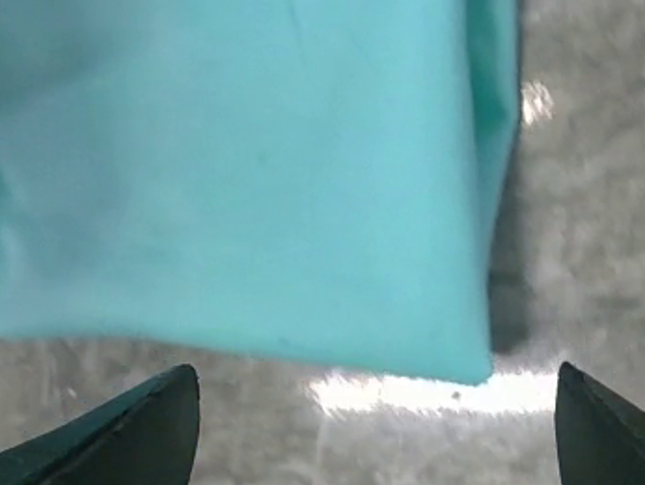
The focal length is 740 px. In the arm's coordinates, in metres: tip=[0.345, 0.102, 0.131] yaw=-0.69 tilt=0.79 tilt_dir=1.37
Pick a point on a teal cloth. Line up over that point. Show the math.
Teal cloth: at (232, 64)
Spot straight below the gripper: (533, 288)
Gap right in the picture ~ -0.104 m
Gap up in the picture ~ 0.076 m
Picture right, in the arm's axes = (cos(yaw), sin(yaw)) = (cos(-0.69), sin(-0.69)) = (0.771, -0.637)
Picture up, in the arm's axes = (-sin(yaw), cos(yaw)) = (0.637, 0.771)
Move = gap right * picture right + gap up * picture up = -0.104 * (0.771, -0.637) + 0.076 * (0.637, 0.771) = (-0.032, 0.125) m
Goal = tip + move = (0.345, 0.102) + (-0.032, 0.125) = (0.313, 0.227) m
Distance to move = sqrt((-0.032)**2 + 0.125**2) = 0.129 m
Lined up already (within 0.02 m)? 0.129 >= 0.02, so no
